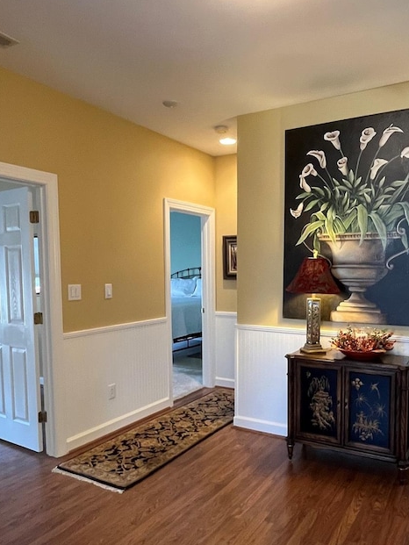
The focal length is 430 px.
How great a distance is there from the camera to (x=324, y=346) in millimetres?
3307

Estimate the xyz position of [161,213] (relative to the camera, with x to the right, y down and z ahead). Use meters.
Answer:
(-0.42, -0.56, 4.27)

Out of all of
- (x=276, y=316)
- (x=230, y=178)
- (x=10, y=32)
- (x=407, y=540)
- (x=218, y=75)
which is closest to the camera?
(x=407, y=540)

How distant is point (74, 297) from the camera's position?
3378 millimetres

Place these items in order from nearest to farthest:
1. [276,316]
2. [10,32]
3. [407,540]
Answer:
[407,540] → [10,32] → [276,316]

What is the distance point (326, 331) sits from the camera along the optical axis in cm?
334

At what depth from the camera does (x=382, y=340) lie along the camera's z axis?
2.90 meters

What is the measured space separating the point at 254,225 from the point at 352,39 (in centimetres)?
155

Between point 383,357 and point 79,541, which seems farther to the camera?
point 383,357

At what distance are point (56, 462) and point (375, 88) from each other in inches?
141

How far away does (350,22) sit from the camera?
2.35 meters

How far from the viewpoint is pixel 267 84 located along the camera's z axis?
3.13m

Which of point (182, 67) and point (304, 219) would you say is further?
point (304, 219)

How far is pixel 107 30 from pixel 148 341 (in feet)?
8.43

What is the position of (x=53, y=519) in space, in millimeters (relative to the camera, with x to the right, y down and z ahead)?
(-856, 1408, 2363)

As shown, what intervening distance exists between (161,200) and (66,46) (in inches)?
70.3

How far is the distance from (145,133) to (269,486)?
316 cm

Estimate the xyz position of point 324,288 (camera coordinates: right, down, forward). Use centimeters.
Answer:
(88, 12, 311)

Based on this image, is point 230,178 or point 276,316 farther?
point 230,178

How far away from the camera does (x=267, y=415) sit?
359 cm

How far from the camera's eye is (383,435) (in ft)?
8.98

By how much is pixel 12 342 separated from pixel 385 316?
9.44 feet

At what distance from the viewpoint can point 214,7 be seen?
7.28 ft
